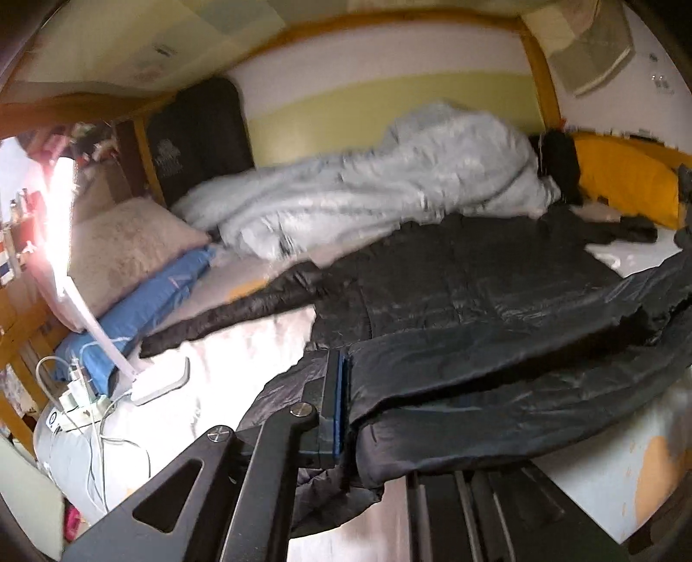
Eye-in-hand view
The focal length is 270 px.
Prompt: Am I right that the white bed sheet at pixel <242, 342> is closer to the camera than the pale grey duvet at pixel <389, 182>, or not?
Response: Yes

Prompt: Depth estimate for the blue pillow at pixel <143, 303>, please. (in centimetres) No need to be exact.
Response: 60

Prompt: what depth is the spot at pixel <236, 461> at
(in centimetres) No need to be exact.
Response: 6

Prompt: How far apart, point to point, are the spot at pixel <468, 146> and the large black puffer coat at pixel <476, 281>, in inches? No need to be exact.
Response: 21

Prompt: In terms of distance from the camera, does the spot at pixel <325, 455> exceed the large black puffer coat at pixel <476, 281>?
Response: No

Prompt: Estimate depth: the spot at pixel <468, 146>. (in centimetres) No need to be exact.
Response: 67

